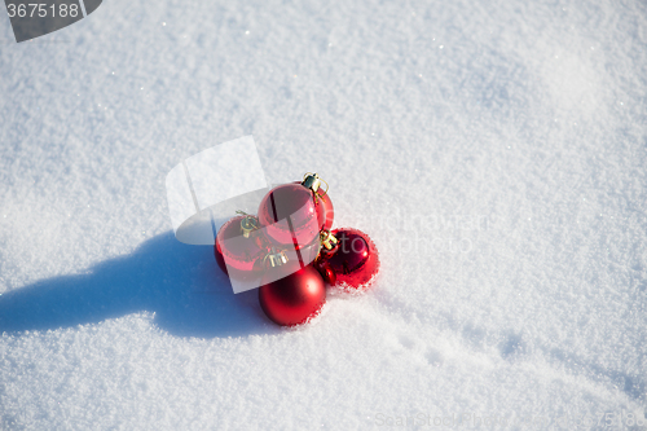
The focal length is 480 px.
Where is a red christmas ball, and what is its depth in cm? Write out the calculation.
Position in the image: (293, 294)
Endpoints: (262, 307), (322, 282)
Apparent size = sqrt((322 - 262)^2 + (307 - 282)^2) = 65 px
Physical size ≈ 6.0 cm
Distance = focal length * physical size / apparent size = 480 * 6.0 / 65 = 44.3 cm
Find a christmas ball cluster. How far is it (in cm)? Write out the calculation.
Position in the image: (295, 251)
Endpoints: (218, 233), (378, 269)
Apparent size = sqrt((378 - 218)^2 + (269 - 233)^2) = 164 px
Physical size ≈ 14.9 cm
Distance = focal length * physical size / apparent size = 480 * 14.9 / 164 = 43.6 cm
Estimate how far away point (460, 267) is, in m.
0.52
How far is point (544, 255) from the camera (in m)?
0.53
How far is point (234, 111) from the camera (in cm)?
60.9
